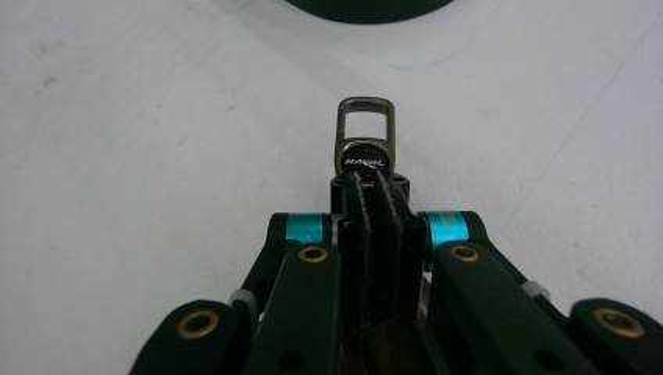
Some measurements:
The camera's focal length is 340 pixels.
the depth at the surface at column 573, row 186, in cm?
15.1
the depth at the surface at column 365, row 28, in cm?
20.4
the depth at the surface at column 186, row 253, in cm?
15.8
